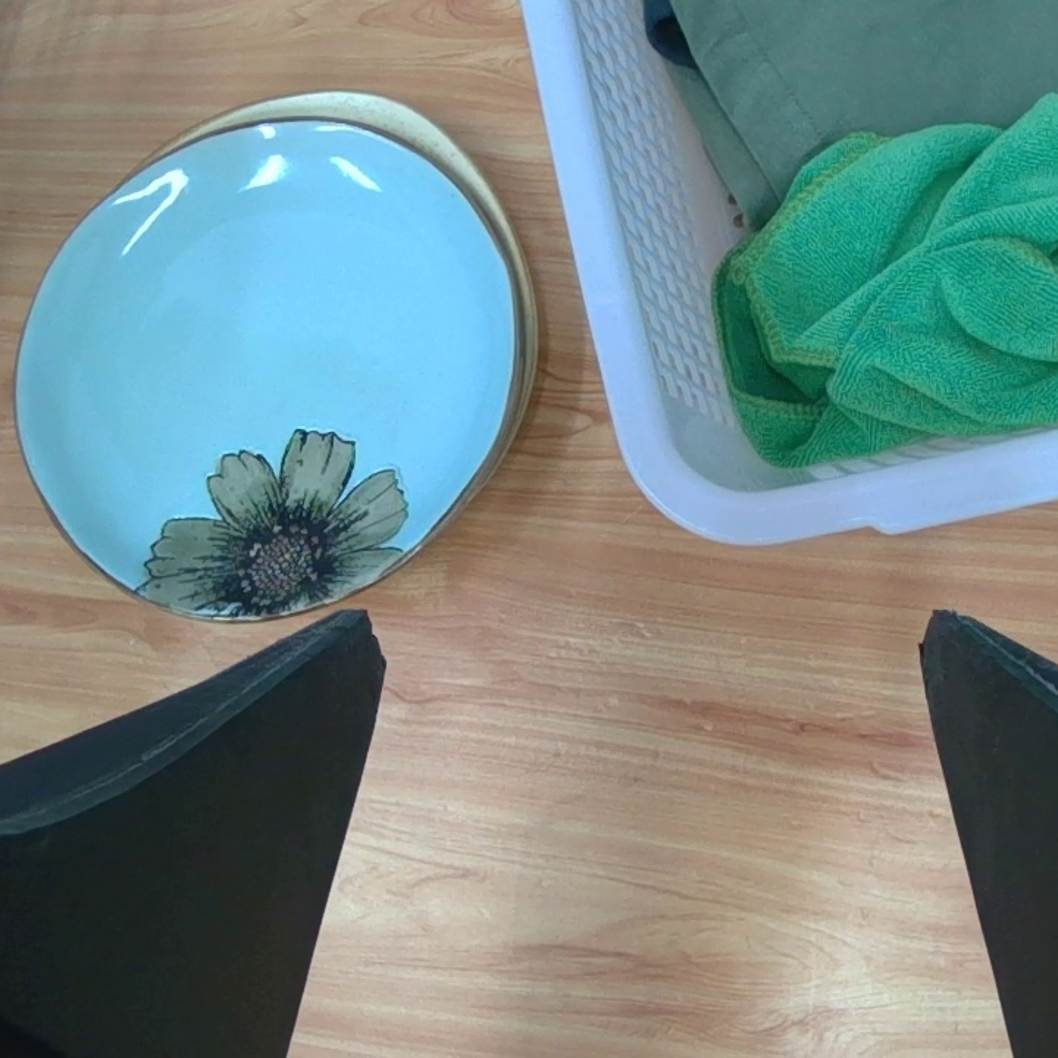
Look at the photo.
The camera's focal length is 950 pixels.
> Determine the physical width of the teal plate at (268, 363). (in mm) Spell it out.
Two hundred five millimetres
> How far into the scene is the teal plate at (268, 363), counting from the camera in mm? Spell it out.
Three hundred seventy-five millimetres
